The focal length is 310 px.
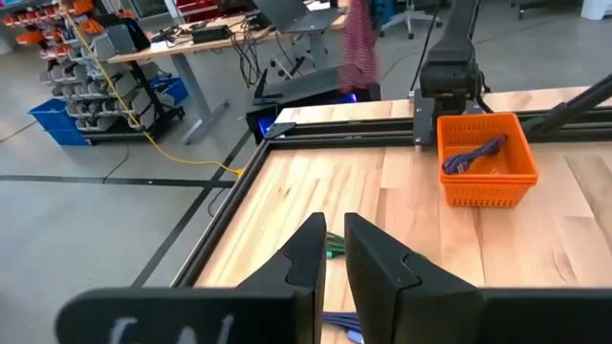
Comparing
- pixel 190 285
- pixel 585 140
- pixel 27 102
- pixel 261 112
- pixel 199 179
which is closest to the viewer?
pixel 190 285

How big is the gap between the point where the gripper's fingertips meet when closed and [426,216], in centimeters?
38.7

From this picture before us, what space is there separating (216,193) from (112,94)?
5.000ft

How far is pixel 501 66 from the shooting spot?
268.5 cm

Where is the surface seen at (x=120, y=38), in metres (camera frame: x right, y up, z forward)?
(-1.450, 1.052, 2.366)

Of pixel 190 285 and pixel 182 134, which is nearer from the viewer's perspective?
pixel 190 285

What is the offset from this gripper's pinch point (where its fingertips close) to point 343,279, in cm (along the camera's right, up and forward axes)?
(3.6, -12.0, 30.0)

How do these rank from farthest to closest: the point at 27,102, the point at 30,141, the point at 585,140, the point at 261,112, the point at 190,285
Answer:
the point at 27,102
the point at 30,141
the point at 261,112
the point at 585,140
the point at 190,285

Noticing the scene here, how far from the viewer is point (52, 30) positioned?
262.4 centimetres

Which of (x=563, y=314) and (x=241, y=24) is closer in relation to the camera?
(x=563, y=314)

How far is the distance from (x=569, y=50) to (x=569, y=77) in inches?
20.18

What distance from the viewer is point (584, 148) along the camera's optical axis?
485mm

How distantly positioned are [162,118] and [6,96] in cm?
326.8

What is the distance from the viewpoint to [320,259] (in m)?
0.072

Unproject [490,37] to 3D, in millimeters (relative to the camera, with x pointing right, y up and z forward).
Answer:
(1874, 1419, 3170)

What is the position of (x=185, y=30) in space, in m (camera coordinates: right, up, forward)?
(-0.988, 1.166, 2.473)

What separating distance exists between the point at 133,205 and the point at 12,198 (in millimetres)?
1479

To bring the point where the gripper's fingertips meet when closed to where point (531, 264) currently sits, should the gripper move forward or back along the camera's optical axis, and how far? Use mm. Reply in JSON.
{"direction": "forward", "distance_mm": 258}

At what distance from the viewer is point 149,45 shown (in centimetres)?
242.0

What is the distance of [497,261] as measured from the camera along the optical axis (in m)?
0.380

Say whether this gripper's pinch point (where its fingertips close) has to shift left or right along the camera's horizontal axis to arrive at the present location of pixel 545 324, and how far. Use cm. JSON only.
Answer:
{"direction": "right", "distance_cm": 1.8}

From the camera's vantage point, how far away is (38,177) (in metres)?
2.994

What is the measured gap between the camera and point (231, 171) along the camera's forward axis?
7.662ft

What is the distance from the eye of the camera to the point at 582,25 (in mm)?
2899

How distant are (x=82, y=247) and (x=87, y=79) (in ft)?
5.336

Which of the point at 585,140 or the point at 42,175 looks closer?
the point at 585,140

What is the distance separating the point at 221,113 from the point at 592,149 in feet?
10.186
